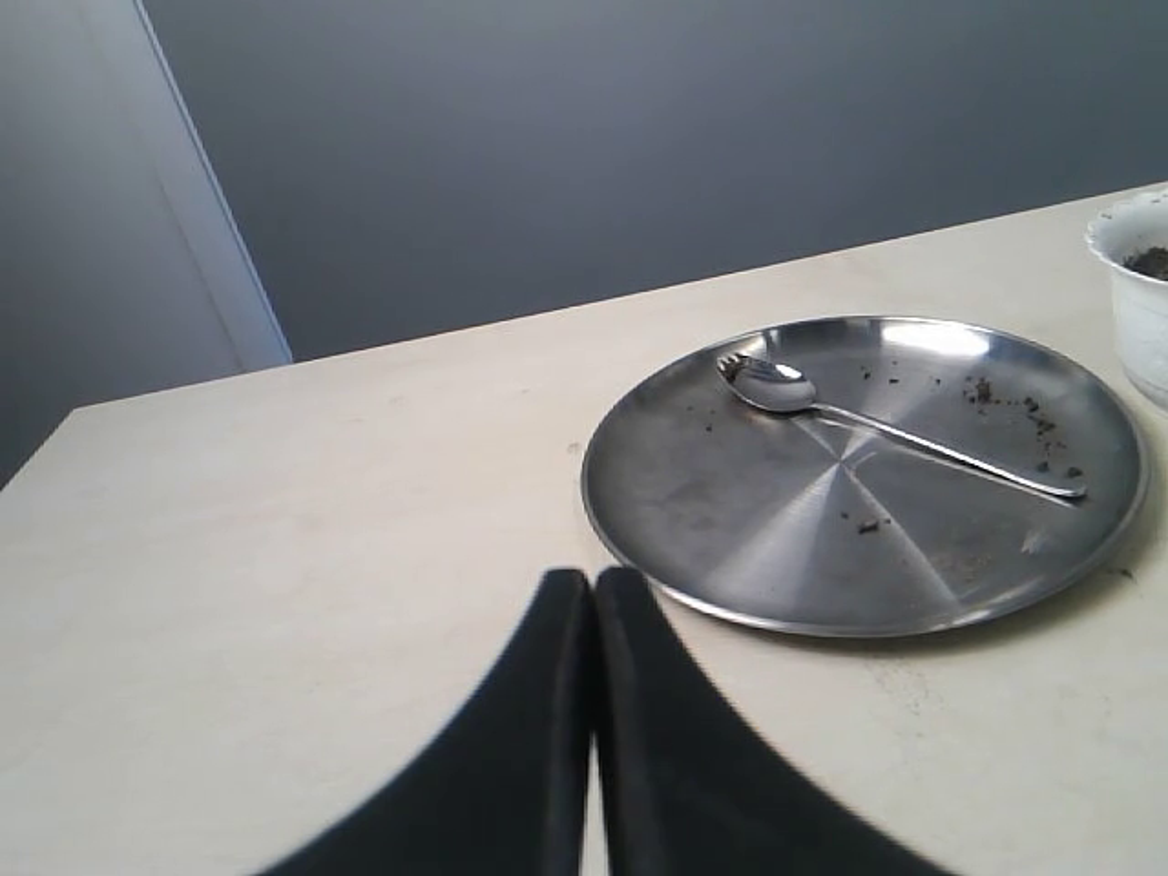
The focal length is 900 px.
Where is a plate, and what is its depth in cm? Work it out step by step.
Pixel: (767, 531)
Opposite edges: (581, 477), (1145, 477)
Size in pixels = 1145 − 581 = 564 px
Actual size ≈ 26.3 cm
Distance from the camera = focal length × actual size / size in pixels = 900 × 26.3 / 564 = 42.0 cm
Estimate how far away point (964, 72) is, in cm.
100.6
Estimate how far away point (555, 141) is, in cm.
102.3
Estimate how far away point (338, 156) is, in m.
1.02
